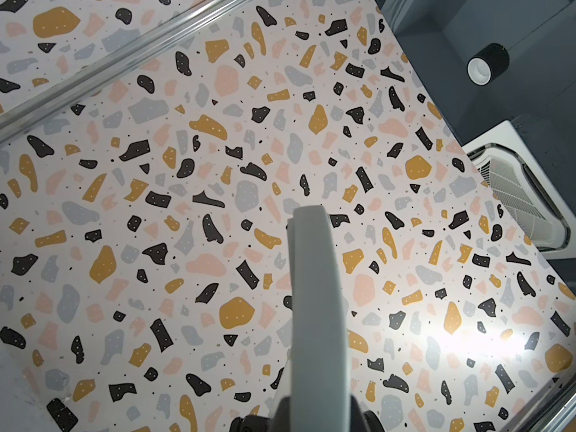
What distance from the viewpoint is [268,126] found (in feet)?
2.52

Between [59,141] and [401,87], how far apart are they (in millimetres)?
716

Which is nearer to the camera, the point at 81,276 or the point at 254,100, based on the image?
the point at 81,276

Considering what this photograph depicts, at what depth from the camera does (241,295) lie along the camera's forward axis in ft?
2.36

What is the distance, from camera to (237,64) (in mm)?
766

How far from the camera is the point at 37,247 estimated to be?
679 mm

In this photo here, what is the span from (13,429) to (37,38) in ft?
1.72

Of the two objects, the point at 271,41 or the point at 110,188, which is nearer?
the point at 110,188

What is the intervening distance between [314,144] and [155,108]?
1.074 ft

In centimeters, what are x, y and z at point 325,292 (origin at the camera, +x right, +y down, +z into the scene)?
(0.8, 1.5, 7.4)

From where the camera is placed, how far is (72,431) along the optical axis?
0.64m

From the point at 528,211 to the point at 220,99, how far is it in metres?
2.35

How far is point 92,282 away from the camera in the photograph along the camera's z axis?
0.68 m

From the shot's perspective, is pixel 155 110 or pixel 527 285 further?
pixel 527 285

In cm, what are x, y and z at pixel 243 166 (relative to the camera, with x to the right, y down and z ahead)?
(-8.8, -9.5, 75.3)

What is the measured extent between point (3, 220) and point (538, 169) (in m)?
2.48

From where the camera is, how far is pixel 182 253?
715 millimetres

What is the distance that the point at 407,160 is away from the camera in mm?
814

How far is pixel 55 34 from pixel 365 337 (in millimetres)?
738

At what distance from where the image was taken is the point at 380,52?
826 mm

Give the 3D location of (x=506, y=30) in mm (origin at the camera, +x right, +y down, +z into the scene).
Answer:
(1613, -1272, 2545)
